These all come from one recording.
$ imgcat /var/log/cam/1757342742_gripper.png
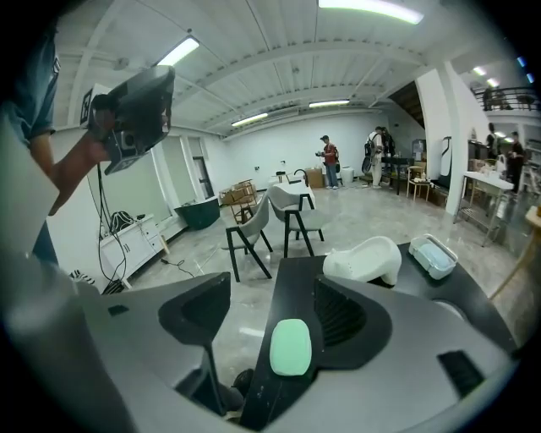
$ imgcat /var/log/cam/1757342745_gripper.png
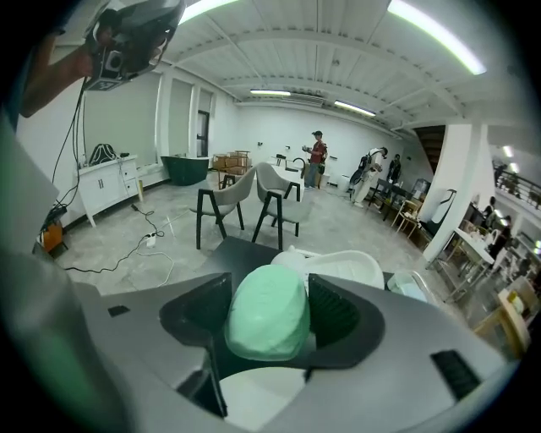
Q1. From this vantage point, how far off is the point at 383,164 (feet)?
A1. 12.6

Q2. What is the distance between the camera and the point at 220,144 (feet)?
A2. 13.2

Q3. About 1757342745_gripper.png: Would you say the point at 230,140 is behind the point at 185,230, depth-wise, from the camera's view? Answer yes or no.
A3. Yes

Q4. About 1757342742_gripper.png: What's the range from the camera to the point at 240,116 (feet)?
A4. 11.3

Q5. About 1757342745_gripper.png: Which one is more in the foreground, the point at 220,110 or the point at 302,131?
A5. point at 220,110

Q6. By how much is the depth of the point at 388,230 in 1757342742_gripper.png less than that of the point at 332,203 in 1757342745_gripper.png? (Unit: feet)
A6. 5.2

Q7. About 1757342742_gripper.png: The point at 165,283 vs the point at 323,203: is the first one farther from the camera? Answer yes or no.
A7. No

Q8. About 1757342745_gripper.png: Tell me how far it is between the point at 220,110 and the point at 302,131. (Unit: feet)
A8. 9.7

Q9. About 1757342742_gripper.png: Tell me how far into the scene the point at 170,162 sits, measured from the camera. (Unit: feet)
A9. 8.8

